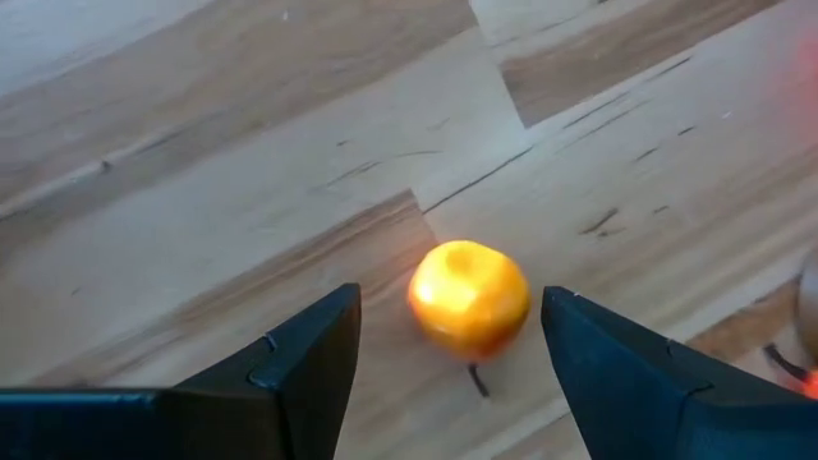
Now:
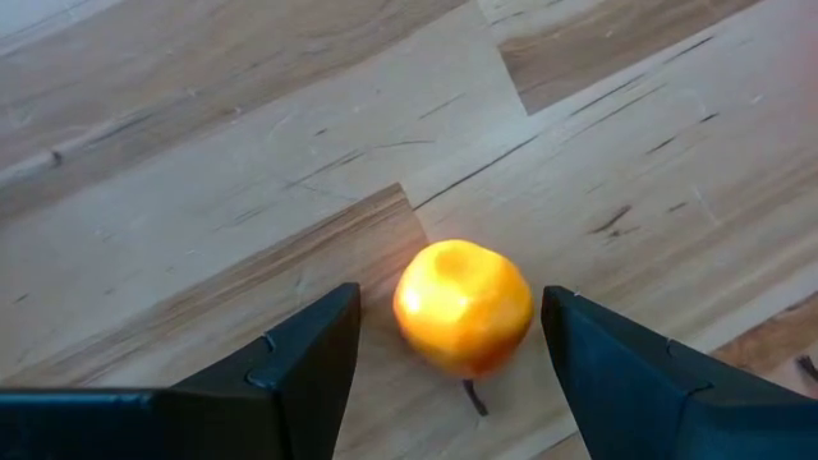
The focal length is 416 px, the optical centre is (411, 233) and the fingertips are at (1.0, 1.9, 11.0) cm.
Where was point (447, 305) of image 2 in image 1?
[457, 297]
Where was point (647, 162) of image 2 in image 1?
[632, 170]
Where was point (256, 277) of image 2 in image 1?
[282, 274]
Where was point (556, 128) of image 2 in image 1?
[550, 140]
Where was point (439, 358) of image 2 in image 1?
[449, 343]
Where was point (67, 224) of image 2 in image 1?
[114, 226]
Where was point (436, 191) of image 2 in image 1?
[444, 196]
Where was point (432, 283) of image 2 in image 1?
[443, 278]
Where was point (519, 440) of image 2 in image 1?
[518, 419]
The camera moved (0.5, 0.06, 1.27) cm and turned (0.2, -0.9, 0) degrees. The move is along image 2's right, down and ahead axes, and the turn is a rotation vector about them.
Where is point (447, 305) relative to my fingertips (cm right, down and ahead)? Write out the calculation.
Same point in image 1: (457, 297)
Lens distortion: small
Corrected for the turn = (457, 297) rotated by (-0.2, 0.9, 0) degrees = (464, 299)
Shift in x = 464 - 447 = 17 px
Pixels from centre = 464 - 411 = 53 px
Depth = (focal length * move right - pixels from centre * move ahead) / shift = (416 * 0.5 - 53 * 1.27) / 17 = (208 - 67.31) / 17 = 140.69 / 17 = 8.3 cm
Right of the camera = (x - centre x) * depth / focal length = (447 - 411) * 8.3 / 416 = 0.7 cm
Down from the camera = (y - centre y) * depth / focal length = (305 - 233) * 8.3 / 416 = 1.4 cm
From the fingertips = (right, down, depth) - fingertips = (0.7, 1.4, 8.3) - (1.0, 1.9, 11.0) = (-0.3, -0.5, -2.7) cm
If I closed now, would that point be between the fingertips? maybe
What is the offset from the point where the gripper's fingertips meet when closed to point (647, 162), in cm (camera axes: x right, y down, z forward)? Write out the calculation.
Same point in image 1: (632, 170)
Lens distortion: small
Corrected for the turn = (632, 170) rotated by (-0.2, 0.9, 0) degrees = (640, 171)
Shift in y = 171 - 162 = 9 px, too small to triangulate
Depth ≈ 11.9 cm
Right of the camera = (x - centre x) * depth / focal length = (647 - 411) * 11.9 / 416 = 6.8 cm
Down from the camera = (y - centre y) * depth / focal length = (162 - 233) * 11.9 / 416 = -2.0 cm
From the fingertips = (right, down, depth) - fingertips = (6.8, -2.0, 11.9) - (1.0, 1.9, 11.0) = (5.8, -3.9, 0.9) cm
If I closed now, would that point be between the fingertips? no
